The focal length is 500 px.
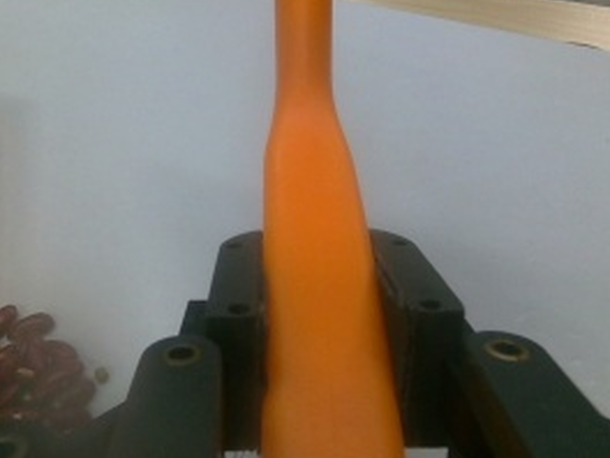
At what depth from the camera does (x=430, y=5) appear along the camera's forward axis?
376 mm

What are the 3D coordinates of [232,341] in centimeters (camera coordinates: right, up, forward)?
(-1.1, -1.7, 7.5)

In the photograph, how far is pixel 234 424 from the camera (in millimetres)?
76

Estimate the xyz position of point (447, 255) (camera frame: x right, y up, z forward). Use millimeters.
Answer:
(54, -10, 198)

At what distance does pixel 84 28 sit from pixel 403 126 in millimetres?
227

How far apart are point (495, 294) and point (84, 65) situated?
26.2cm

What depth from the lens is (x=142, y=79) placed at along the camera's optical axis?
0.286m

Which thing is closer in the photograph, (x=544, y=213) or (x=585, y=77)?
(x=544, y=213)

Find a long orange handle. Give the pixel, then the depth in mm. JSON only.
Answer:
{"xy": [315, 267], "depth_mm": 92}

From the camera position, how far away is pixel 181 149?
9.55 inches

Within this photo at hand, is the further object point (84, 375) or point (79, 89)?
point (79, 89)

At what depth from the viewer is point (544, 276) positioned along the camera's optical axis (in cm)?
19.1

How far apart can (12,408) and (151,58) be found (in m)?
0.220

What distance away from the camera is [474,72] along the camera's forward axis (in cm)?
28.2

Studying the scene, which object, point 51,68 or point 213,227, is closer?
point 213,227

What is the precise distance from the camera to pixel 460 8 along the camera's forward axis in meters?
0.373

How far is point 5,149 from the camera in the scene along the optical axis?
0.804ft

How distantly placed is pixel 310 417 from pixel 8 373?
0.428 feet
